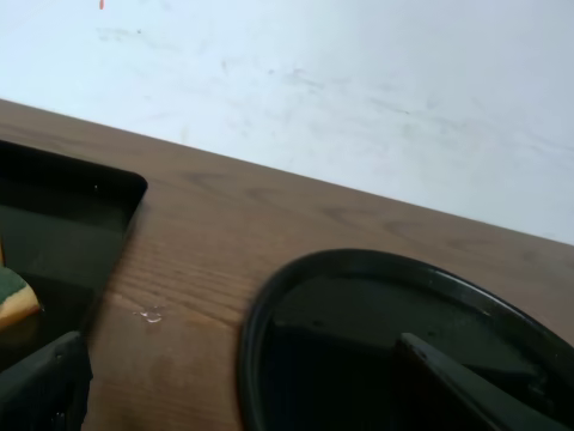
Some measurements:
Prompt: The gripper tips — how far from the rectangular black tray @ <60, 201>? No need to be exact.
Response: roughly 35 centimeters

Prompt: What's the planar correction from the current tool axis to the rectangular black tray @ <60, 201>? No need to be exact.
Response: left 18 centimeters / down 9 centimeters

